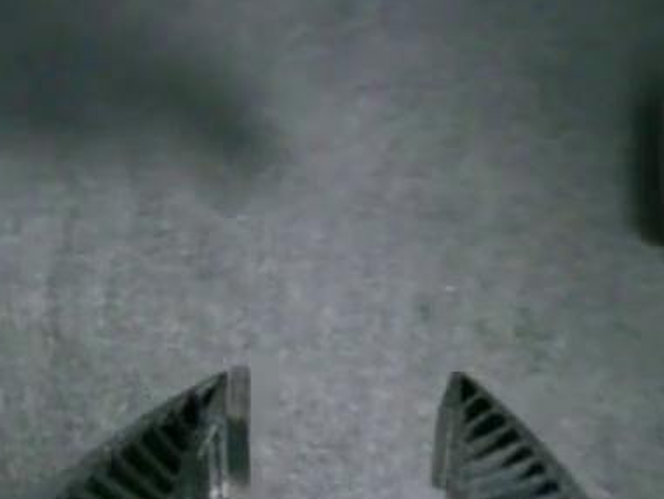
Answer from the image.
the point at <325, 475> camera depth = 0.186 m
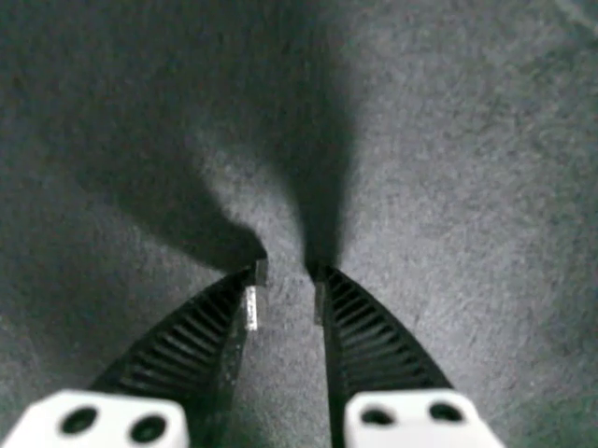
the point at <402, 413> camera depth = 0.073 m
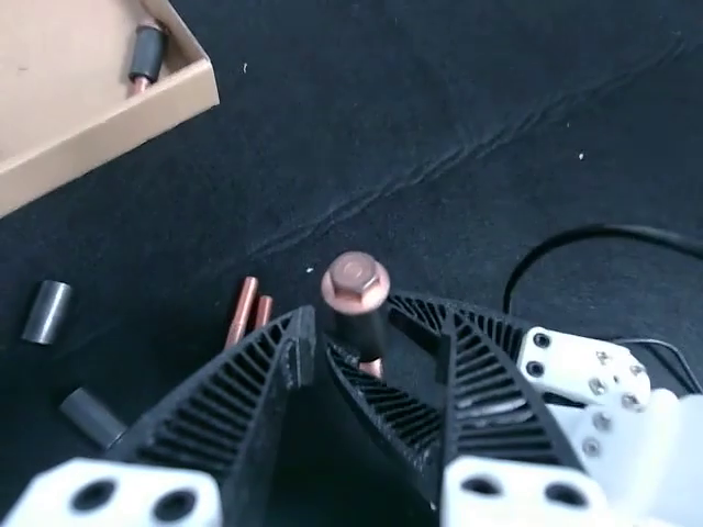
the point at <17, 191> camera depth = 0.275 m
